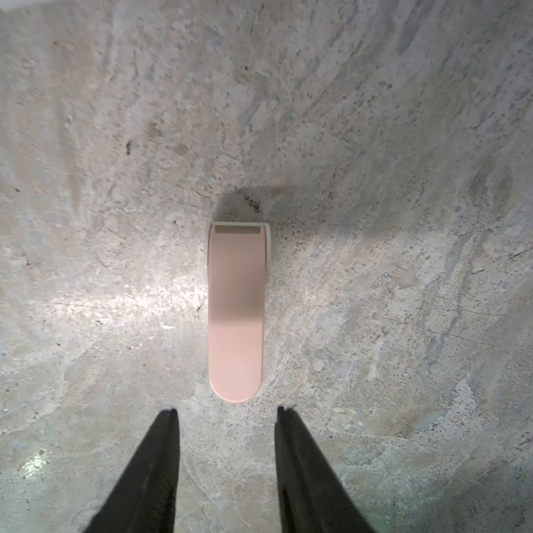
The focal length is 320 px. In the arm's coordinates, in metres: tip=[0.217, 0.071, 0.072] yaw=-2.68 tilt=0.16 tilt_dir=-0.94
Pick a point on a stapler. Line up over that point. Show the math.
Stapler: pixel (235, 311)
Where the gripper would land: (225, 359)
Gap right in the picture ~ 0.004 m
Gap up in the picture ~ 0.018 m
Picture right, in the arm's axes = (cos(yaw), sin(yaw)) = (cos(-2.68), sin(-2.68)) = (-0.895, -0.445)
Picture up, in the arm's axes = (-sin(yaw), cos(yaw)) = (0.445, -0.895)
Move = gap right * picture right + gap up * picture up = 0.004 * (-0.895, -0.445) + 0.018 * (0.445, -0.895) = (0.004, -0.018) m
Target = tip + move = (0.217, 0.071) + (0.004, -0.018) = (0.221, 0.053) m
Distance to move = sqrt(0.004**2 + (-0.018)**2) = 0.018 m
Already lined up (within 0.02 m)? 0.018 < 0.02, so yes
